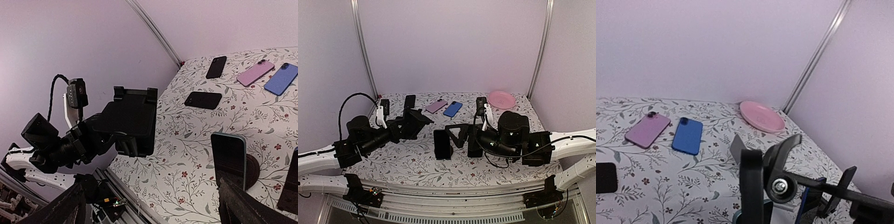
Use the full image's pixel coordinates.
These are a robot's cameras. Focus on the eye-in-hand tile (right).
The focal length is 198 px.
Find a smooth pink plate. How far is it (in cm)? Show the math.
Pixel: (761, 116)
Edge pixels: (739, 106), (784, 129)
Size in the image = √((784 − 739)² + (129 − 106)²) = 51 px
Real size ≈ 19.7 cm
Distance = focal length × real size / size in the image = 198 × 19.7 / 51 = 76.5 cm
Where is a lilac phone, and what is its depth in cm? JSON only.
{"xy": [646, 129], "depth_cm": 45.6}
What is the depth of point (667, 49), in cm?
50.9
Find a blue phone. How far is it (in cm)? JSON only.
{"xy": [688, 135], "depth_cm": 51.5}
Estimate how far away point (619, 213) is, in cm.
27.2
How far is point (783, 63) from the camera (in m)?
0.811
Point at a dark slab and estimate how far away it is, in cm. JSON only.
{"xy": [804, 212], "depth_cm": 34.7}
